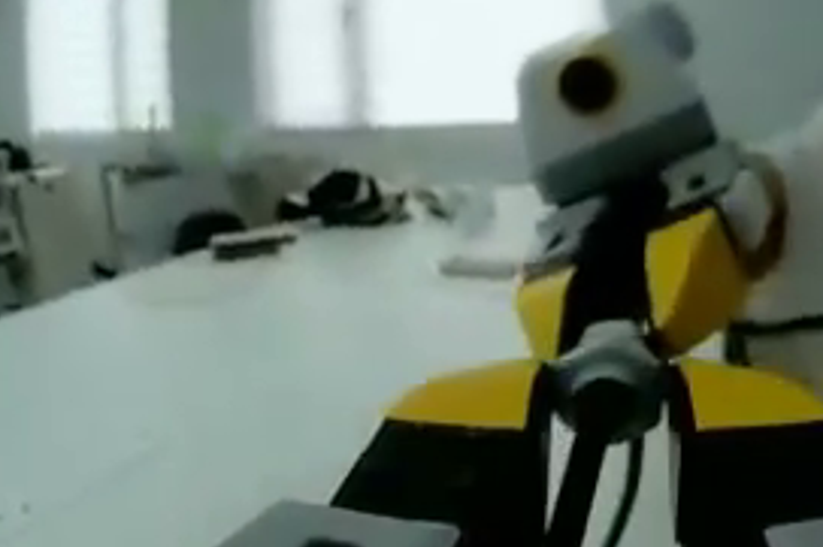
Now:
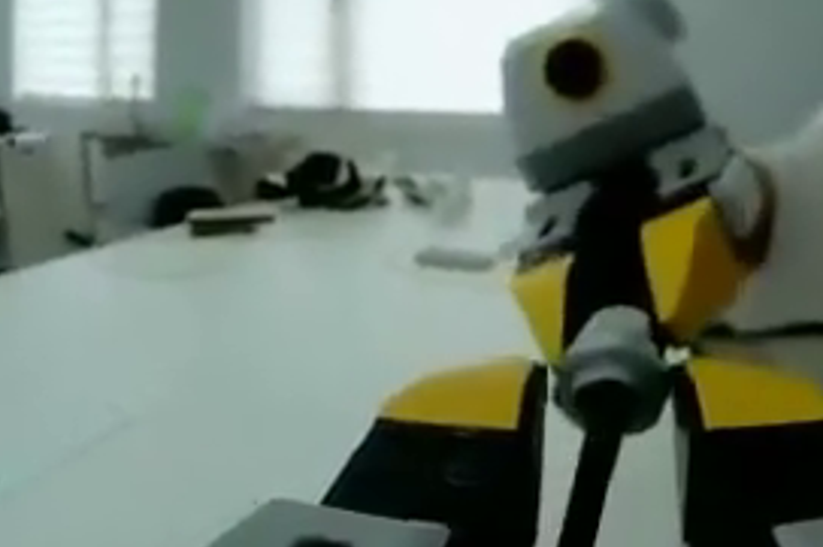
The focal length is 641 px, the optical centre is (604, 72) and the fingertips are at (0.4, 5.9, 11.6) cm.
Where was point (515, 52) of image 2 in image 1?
[529, 70]
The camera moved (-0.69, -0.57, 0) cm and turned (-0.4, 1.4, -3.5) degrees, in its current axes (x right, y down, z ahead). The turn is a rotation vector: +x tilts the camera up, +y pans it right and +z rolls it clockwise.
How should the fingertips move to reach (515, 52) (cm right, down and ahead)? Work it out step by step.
Match in image 1: (529, 70)
Lens distortion: small
Corrected for the turn = (529, 70) rotated by (0.4, -1.4, 3.5) degrees = (513, 60)
Disparity in y = 60 - 52 = 8 px, too small to triangulate
Estimated depth ≈ 25.0 cm
Right of the camera = (x - centre x) · depth / focal length = (515 - 604) · 25.0 / 641 = -3.5 cm
Down from the camera = (y - centre y) · depth / focal length = (52 - 72) · 25.0 / 641 = -0.8 cm
From the fingertips = (right, down, depth) - fingertips = (-3.5, -0.8, 25.0) - (0.4, 5.9, 11.6) = (-3.9, -6.7, 13.4) cm
Between the fingers? no
